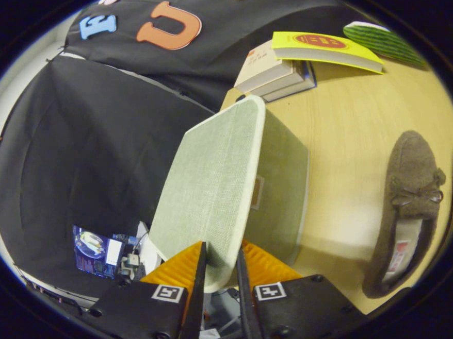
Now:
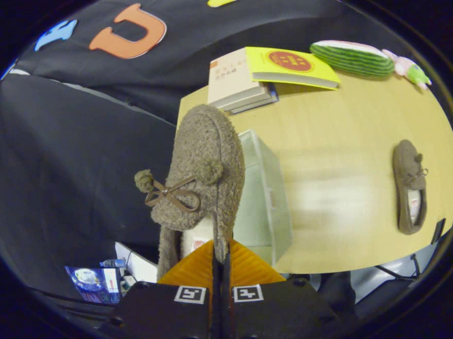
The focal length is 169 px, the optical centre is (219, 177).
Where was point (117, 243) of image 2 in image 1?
[141, 223]
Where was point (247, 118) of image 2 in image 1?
[280, 106]
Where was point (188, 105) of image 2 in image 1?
[231, 97]
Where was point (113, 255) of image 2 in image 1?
[133, 233]
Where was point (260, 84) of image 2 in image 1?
[287, 63]
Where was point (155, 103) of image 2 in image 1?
[204, 94]
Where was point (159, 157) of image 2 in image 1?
hidden
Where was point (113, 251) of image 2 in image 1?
[135, 229]
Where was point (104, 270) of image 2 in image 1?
[111, 241]
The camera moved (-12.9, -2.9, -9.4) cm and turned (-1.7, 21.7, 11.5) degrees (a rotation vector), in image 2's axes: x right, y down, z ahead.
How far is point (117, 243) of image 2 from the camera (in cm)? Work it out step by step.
Same point in image 1: (141, 223)
Lens distortion: too large to triangulate
Estimated depth ≈ 85.2 cm
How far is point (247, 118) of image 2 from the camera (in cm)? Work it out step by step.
Same point in image 1: (280, 106)
Lens distortion: too large to triangulate
Estimated depth ≈ 52.7 cm
